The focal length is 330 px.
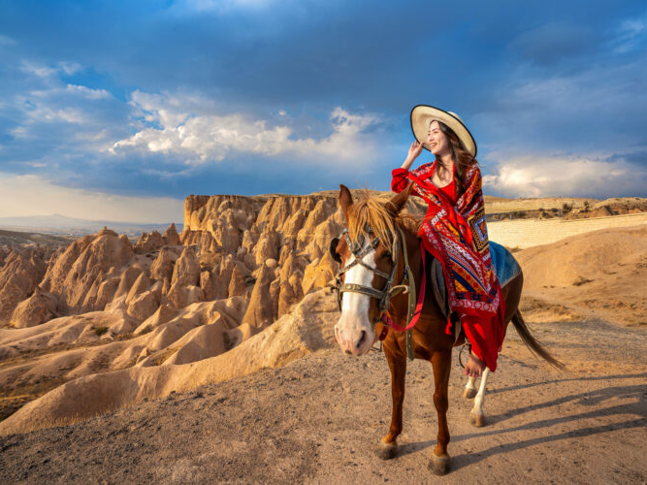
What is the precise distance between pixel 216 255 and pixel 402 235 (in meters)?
48.1

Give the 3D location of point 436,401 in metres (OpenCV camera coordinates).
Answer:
(1.10, 1.54, 3.14)

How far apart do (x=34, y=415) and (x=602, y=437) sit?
1195cm

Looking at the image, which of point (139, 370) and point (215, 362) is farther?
point (139, 370)

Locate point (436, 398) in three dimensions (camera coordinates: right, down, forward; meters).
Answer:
(1.10, 1.52, 3.15)

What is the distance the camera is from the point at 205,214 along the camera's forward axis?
242 feet

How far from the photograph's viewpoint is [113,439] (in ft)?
14.0

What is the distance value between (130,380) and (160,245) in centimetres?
4793

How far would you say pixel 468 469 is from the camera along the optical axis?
3234 mm

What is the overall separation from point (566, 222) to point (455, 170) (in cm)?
3117

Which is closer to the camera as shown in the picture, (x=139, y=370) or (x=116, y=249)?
(x=139, y=370)

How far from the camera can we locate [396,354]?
3.23 meters

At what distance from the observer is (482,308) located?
292cm

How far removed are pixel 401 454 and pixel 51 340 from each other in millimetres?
28713

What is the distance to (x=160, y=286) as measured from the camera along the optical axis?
34.4 meters

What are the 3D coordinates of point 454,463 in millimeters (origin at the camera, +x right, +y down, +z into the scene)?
(1359, 2289, 3349)

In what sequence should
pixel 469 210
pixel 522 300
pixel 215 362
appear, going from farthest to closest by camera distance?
pixel 522 300 → pixel 215 362 → pixel 469 210

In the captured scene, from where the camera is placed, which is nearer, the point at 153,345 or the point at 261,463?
the point at 261,463

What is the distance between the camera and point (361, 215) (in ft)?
7.75

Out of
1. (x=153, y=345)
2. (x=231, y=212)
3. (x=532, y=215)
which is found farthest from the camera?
(x=231, y=212)

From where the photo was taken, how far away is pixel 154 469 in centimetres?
355

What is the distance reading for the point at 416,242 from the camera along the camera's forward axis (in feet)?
9.05

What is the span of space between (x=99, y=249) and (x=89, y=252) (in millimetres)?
1235
